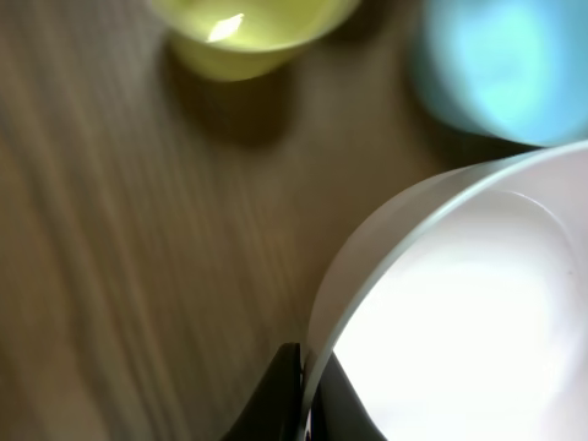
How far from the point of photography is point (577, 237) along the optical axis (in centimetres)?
12.2

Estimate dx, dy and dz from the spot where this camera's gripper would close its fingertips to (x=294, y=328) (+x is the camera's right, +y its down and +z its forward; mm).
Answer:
(-2, 28, 132)

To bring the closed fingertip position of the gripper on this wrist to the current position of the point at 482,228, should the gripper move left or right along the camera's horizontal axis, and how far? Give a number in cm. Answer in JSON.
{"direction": "right", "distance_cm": 5.6}

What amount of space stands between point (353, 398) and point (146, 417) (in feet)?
0.618

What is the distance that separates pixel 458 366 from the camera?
0.430 ft

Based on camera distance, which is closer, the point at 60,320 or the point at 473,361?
the point at 473,361

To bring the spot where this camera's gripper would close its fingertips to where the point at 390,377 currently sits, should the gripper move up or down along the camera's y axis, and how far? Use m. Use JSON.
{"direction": "down", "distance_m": 0.018}

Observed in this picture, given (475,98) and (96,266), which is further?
(475,98)

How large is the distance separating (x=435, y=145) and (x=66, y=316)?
0.731 feet

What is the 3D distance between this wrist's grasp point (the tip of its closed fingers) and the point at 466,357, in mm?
67

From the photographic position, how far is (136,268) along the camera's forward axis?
0.207 meters

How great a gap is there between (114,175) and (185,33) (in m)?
0.079

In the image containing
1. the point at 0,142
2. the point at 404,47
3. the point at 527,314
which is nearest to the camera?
the point at 527,314

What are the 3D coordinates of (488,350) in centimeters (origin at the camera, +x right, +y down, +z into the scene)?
(6.5, 4.4, 13.0)

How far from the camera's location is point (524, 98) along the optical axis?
0.802ft

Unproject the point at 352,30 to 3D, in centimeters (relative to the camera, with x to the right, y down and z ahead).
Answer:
(3.3, -10.6, 22.0)

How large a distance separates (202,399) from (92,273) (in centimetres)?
9.0

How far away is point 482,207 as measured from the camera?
122 millimetres

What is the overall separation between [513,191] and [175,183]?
156 mm

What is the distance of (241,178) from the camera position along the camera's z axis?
0.215 metres

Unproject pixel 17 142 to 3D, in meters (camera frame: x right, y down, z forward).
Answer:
(-0.130, -0.037, 0.192)

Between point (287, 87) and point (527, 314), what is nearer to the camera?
point (527, 314)

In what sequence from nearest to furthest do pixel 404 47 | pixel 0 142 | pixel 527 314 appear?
1. pixel 527 314
2. pixel 0 142
3. pixel 404 47

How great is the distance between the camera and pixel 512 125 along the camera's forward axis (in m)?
0.231

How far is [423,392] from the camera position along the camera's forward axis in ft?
0.428

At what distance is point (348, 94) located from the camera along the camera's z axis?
223 millimetres

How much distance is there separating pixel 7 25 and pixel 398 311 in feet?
0.697
